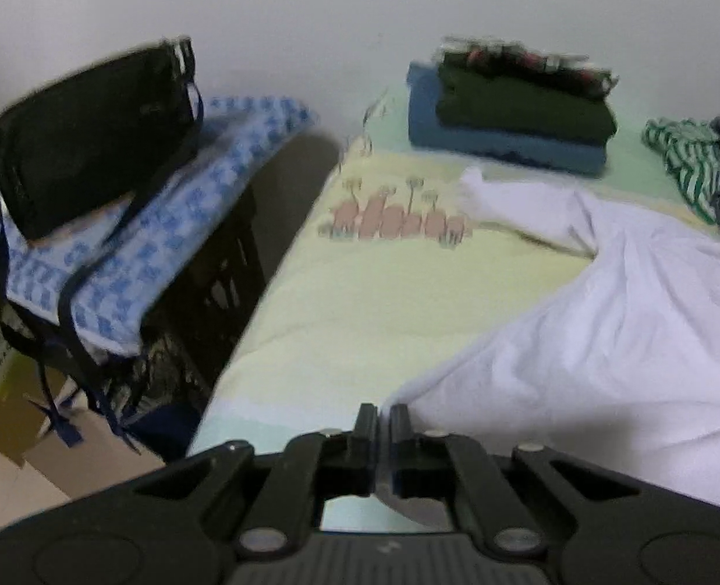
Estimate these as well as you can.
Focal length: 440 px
> Estimate how far from the lens the bed at (x=380, y=294) is. In millimeters, please.
Estimated at 319mm.
> In terms of distance to the camera, which is greater: point (x=181, y=372) or point (x=490, y=468)?
I'd go with point (x=181, y=372).
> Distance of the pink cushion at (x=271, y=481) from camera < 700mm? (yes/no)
I can't find the pink cushion in this picture.
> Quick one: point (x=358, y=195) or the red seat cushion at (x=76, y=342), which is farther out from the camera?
No red seat cushion in view, so I can't say.
